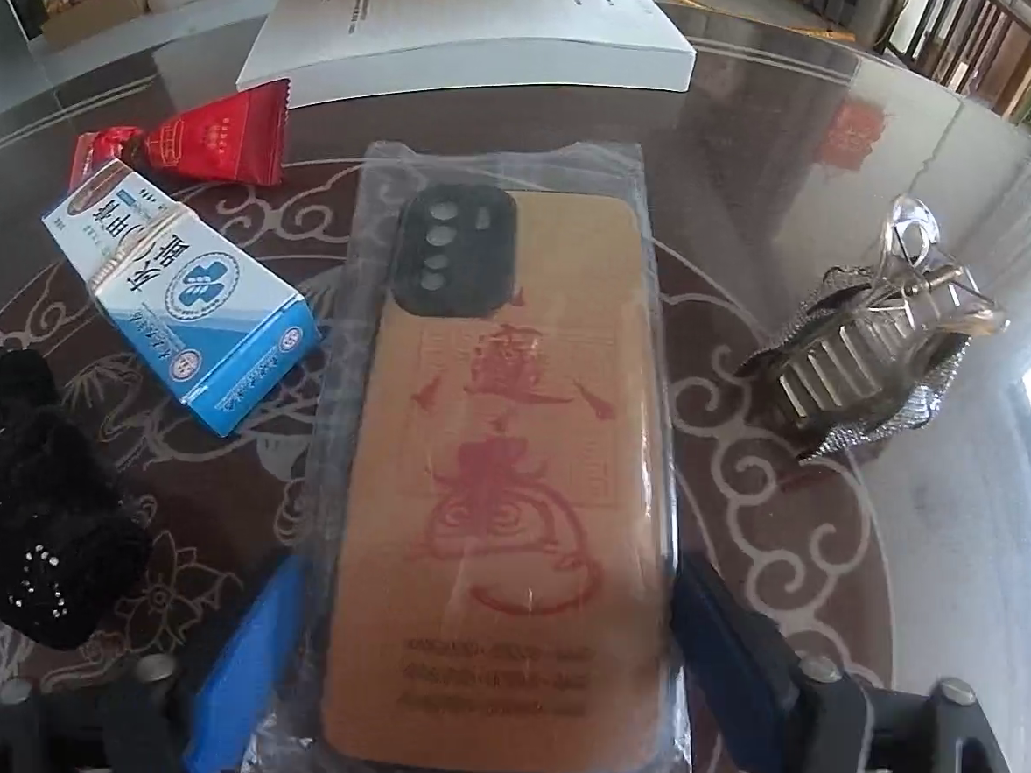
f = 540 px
1. Depth of the blue-white medicine box at [207, 316] from the viewer?
From where the picture was taken, the blue-white medicine box at [207, 316] is about 0.13 metres away.
2. Can I get the width of the bagged orange phone case at [499, 636]?
A grasp on the bagged orange phone case at [499, 636] requires a jaw opening of about 0.07 metres.
3. So how far away from us is the bagged orange phone case at [499, 636] in this picture?
Relative to the camera, the bagged orange phone case at [499, 636] sits at a depth of 0.10 metres.
